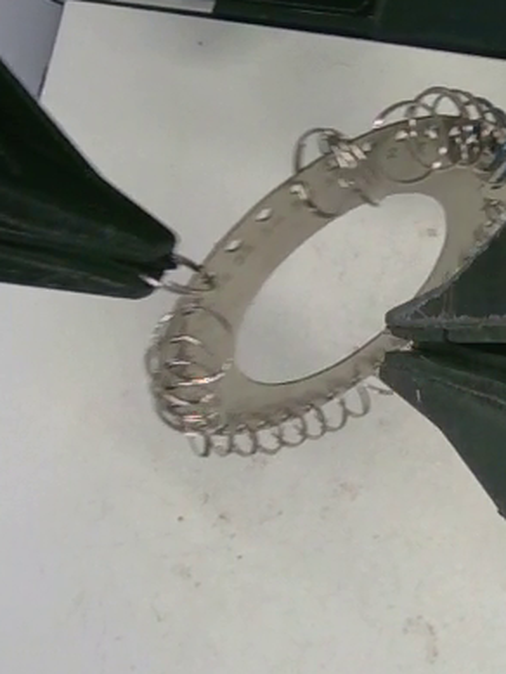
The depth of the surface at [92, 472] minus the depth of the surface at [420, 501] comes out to 198 mm.
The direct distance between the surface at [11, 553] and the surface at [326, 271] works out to 406 mm.
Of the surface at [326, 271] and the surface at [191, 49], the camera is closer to the surface at [326, 271].
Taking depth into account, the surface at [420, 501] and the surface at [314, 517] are 75 mm apart.
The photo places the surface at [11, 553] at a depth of 673 mm.
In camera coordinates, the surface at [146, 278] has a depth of 190 mm.
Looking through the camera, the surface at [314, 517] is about 452 mm away.
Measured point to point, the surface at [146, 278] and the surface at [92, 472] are 440 mm apart.
